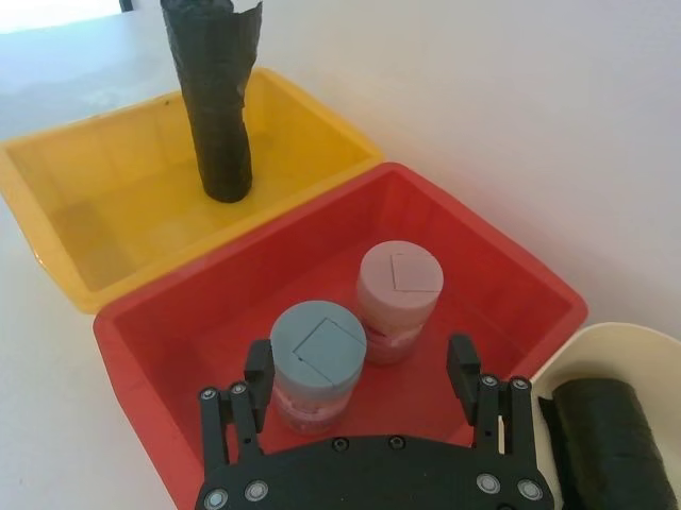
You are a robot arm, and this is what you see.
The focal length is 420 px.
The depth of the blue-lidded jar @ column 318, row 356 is 20.7 centimetres.
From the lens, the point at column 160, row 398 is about 20.3 centimetres away.
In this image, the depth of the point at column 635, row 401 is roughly 26.1 centimetres.
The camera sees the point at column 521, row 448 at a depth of 12.3 centimetres.
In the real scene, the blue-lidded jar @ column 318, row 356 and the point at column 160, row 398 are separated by 8.0 centimetres, point to point.
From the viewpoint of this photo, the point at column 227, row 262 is 26.2 centimetres away.
